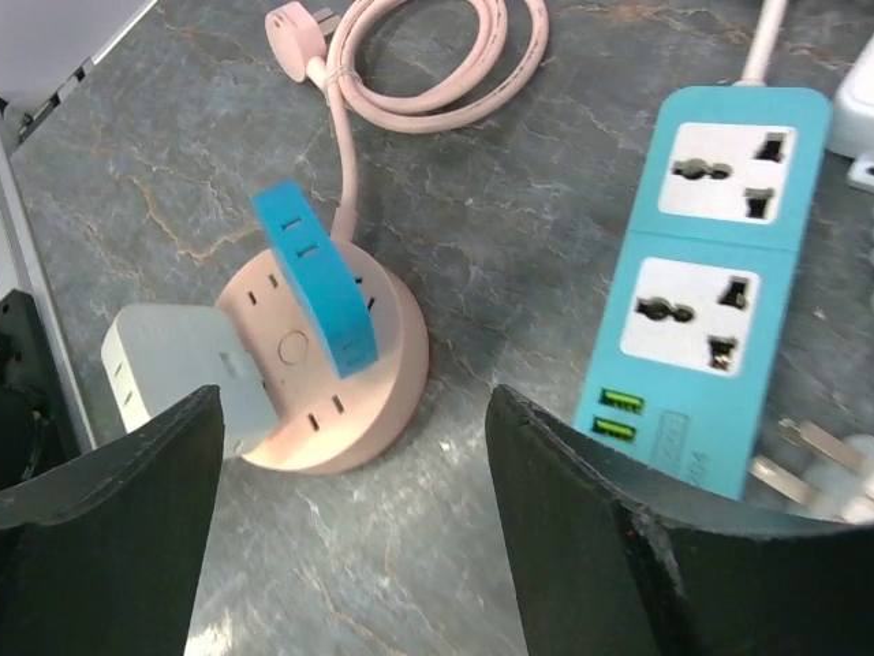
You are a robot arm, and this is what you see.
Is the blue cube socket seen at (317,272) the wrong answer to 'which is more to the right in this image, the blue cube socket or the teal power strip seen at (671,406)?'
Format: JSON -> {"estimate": "yes"}
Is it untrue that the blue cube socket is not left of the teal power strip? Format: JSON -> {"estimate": "yes"}
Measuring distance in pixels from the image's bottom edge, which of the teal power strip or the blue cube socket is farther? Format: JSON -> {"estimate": "the blue cube socket"}
